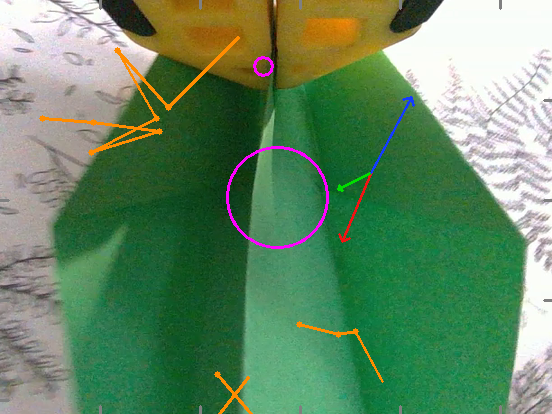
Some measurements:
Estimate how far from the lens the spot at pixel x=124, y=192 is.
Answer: 84 mm
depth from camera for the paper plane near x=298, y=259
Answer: 93 mm
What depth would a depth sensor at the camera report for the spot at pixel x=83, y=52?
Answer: 99 mm
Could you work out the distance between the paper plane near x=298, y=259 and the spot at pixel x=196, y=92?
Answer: 48 mm
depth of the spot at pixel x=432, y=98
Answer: 120 mm
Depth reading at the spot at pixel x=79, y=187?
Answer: 88 mm
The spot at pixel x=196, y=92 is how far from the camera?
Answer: 80 mm
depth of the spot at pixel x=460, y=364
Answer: 79 mm
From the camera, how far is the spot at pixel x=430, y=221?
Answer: 80 mm
